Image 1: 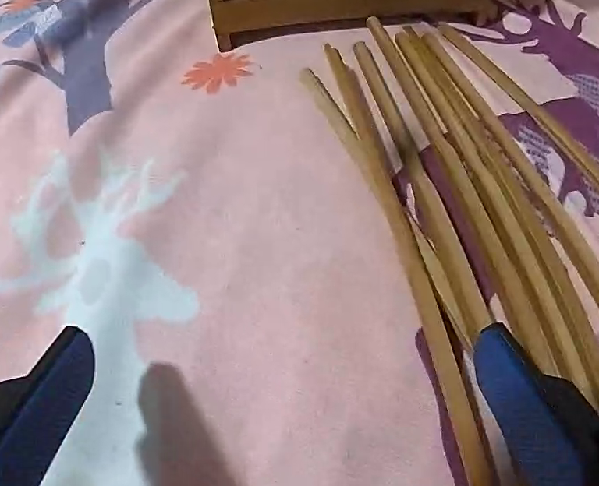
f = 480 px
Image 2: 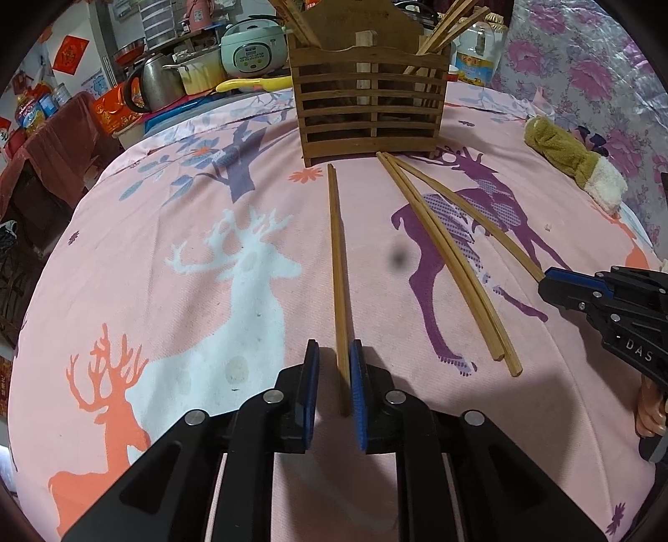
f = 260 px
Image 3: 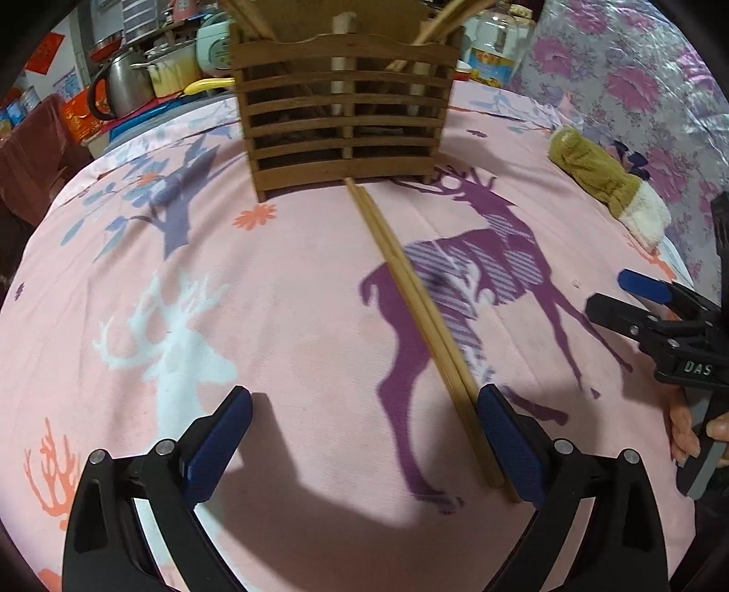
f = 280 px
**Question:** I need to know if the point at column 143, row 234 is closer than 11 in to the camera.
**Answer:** Yep

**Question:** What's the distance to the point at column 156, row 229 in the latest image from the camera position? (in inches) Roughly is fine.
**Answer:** 6 in

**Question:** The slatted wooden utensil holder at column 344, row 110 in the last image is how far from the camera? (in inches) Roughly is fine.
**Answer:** 6 in

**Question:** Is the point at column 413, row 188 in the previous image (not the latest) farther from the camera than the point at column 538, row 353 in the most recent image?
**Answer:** Yep

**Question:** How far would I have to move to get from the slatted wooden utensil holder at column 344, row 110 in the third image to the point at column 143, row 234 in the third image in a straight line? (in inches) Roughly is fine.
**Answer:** 7 in

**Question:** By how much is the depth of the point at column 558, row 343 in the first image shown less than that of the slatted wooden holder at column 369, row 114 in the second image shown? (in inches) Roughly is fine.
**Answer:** 3 in

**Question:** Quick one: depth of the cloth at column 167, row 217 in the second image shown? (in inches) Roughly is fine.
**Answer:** 8 in

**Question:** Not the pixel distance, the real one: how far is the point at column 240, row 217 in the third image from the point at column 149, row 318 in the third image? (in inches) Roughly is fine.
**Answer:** 4 in

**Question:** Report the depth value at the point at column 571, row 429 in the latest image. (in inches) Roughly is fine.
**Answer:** 4 in

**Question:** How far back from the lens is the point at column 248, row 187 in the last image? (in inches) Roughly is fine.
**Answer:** 7 in

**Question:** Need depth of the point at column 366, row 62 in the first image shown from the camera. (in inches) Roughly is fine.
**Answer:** 8 in

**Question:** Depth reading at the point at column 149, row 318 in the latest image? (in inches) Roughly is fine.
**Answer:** 5 in

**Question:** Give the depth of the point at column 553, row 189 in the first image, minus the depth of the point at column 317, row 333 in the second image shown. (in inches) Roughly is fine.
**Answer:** 1 in

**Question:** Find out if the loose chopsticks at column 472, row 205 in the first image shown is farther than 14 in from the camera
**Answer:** Nope

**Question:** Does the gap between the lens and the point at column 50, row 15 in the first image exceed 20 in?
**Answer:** Nope

